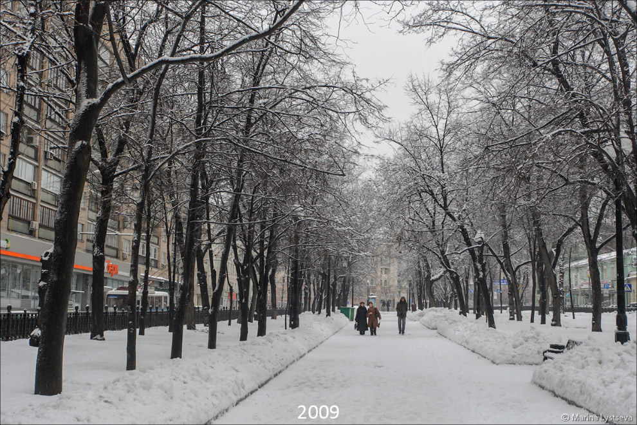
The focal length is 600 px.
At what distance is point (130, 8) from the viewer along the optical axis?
9734mm

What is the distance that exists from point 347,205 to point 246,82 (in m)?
4.93

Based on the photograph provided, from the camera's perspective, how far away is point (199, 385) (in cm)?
876

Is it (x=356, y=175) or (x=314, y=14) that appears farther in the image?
(x=356, y=175)

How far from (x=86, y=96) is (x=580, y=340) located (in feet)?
34.9

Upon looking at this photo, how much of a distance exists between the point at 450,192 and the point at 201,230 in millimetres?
13351

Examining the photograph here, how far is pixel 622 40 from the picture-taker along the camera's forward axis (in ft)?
43.6

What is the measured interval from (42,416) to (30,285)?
35.4 meters

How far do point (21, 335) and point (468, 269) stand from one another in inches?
1711

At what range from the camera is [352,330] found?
3578cm

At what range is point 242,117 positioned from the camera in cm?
1680

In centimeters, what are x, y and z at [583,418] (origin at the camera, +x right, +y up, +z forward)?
(362, -281, 826)

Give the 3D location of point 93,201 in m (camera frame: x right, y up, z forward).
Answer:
(-8.43, 0.42, 22.61)

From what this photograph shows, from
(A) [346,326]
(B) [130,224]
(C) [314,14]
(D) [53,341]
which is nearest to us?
(D) [53,341]

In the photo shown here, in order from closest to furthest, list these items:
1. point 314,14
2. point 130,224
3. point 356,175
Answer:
point 314,14 → point 356,175 → point 130,224

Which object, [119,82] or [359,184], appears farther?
[359,184]

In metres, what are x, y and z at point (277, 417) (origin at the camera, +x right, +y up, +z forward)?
(-0.58, -2.89, 8.52)

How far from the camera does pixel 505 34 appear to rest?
13.0 meters

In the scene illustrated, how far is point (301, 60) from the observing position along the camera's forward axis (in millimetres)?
12094

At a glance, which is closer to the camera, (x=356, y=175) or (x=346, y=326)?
(x=356, y=175)

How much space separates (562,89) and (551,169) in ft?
6.68

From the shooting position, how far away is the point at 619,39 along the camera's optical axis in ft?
42.2

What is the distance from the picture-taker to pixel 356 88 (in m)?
11.8
